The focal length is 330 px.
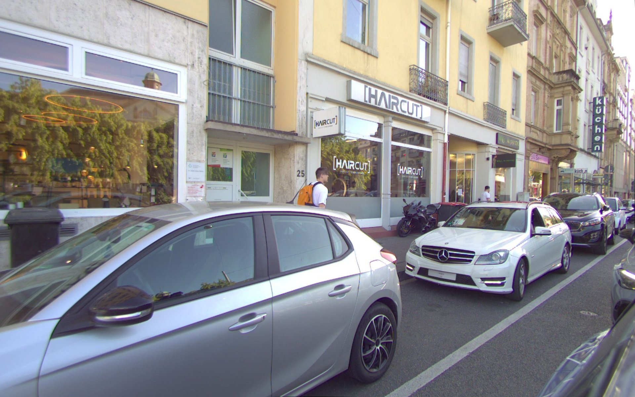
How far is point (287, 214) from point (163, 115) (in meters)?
6.13

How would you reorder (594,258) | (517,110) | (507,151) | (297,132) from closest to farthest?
(297,132)
(594,258)
(507,151)
(517,110)

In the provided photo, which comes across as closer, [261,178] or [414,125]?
[261,178]

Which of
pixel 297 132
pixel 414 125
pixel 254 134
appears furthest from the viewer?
pixel 414 125

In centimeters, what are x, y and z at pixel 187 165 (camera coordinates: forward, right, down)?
(604, -232, -52)

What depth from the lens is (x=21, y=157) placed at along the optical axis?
1227 cm

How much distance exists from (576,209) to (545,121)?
13.6 metres

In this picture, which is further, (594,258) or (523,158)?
(523,158)

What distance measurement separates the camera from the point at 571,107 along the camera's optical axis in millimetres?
20519

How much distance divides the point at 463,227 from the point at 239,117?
529cm

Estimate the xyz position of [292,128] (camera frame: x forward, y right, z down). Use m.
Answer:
(7.73, -0.49, -1.50)

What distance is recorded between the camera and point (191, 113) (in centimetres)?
607

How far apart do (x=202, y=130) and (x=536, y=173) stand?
65.8 ft

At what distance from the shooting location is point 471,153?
17115 mm

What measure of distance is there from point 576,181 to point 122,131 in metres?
30.7

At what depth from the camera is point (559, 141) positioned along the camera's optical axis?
20.9 metres

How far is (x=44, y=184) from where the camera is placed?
958 cm

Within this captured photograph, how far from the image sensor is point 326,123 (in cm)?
763

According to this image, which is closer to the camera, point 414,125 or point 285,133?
point 285,133

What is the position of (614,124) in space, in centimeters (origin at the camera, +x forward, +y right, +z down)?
(3547, 3257, -731)

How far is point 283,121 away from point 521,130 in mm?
15240

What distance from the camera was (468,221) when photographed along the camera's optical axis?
7.05 metres

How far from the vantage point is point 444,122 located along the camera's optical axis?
40.1 ft
